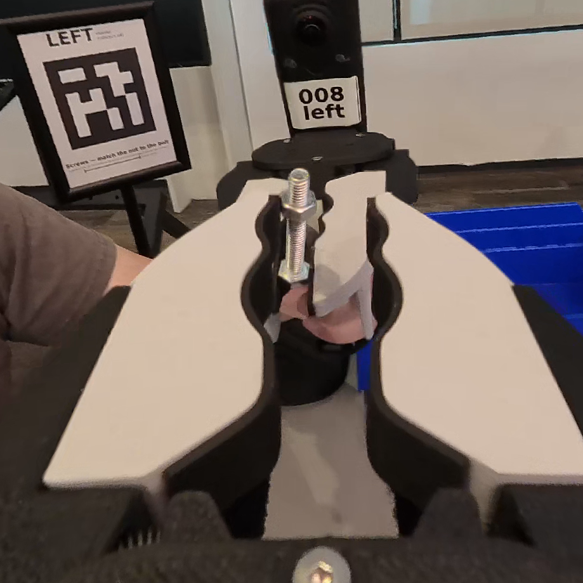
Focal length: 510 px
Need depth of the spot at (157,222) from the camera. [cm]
About 171.0 cm from the camera.
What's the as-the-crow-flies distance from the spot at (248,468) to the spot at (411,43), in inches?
Somewhere around 115.4 in.
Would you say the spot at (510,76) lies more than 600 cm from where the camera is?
No.
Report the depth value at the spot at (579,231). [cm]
It's 56.3 cm away.
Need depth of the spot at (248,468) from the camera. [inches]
I'd say 3.1 in.
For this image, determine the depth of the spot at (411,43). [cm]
Estimated at 257.4 cm.
